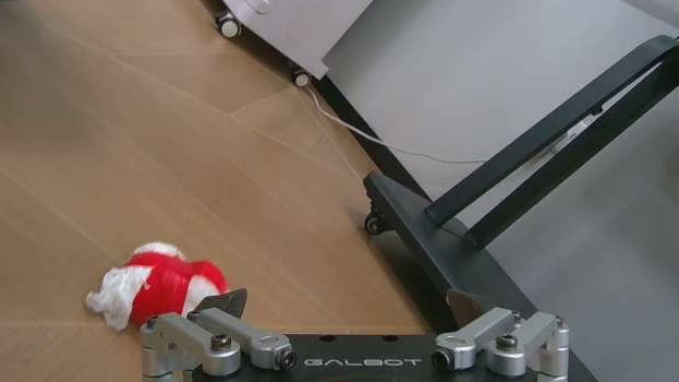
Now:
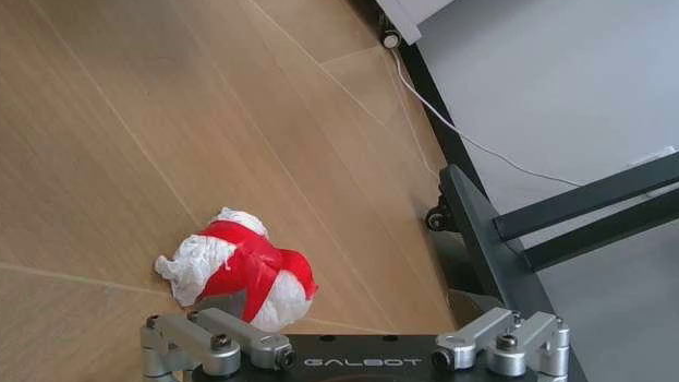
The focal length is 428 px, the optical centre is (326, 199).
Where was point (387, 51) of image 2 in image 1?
[301, 90]
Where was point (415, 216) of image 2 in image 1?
[355, 227]
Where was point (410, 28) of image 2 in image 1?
[316, 65]
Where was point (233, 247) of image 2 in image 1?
[149, 269]
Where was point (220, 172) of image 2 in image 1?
[140, 220]
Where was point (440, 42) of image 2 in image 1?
[349, 70]
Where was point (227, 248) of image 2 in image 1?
[144, 271]
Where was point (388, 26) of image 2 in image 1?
[296, 68]
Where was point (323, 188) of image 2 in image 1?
[248, 217]
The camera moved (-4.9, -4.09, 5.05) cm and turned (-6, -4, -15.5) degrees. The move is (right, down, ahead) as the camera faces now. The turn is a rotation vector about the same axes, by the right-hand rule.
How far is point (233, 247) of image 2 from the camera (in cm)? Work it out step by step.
In image 1: (149, 269)
Lens distortion: small
With the camera's turn undone = (149, 269) rotated by (6, 4, 15.5) degrees = (178, 179)
Parallax in y = 179 - 247 = -68 px
Pixels from centre = 179 - 199 = -20 px
Depth = (focal length * move down - pixels from centre * move ahead) / parallax = (428 * (-4.09) - (-20) * 5.05) / (-68) = (-1750.52 - (-101)) / (-68) = -1649.52 / (-68) = 24.3 cm
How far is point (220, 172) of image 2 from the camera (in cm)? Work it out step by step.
In image 1: (140, 220)
Lens distortion: small
With the camera's turn undone = (140, 220) rotated by (6, 4, 15.5) degrees = (180, 130)
Parallax in y = 130 - 172 = -42 px
Pixels from centre = 130 - 199 = -69 px
Depth = (focal length * move down - pixels from centre * move ahead) / parallax = (428 * (-4.09) - (-69) * 5.05) / (-42) = (-1750.52 - (-348.45)) / (-42) = -1402.07 / (-42) = 33.4 cm
